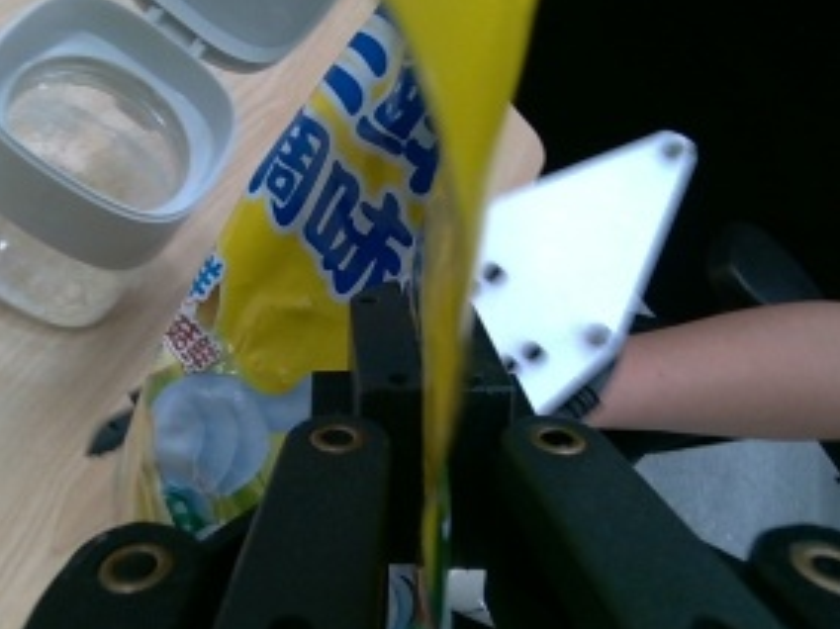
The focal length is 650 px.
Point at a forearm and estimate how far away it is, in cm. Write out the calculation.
Position in the image: (811, 369)
Endpoints: (781, 437), (803, 305)
Size in the image = sqrt((803 - 781)^2 + (437 - 305)^2) = 134 px
Actual size ≈ 6.9 cm
Depth = focal length * actual size / size in the image = 650 * 6.9 / 134 = 33.5 cm
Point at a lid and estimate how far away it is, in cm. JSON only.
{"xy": [250, 13], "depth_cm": 22.6}
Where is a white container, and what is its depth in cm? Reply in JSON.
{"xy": [99, 129], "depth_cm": 29.3}
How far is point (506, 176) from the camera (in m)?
0.505
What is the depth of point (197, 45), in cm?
22.9
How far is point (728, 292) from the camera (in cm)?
42.7
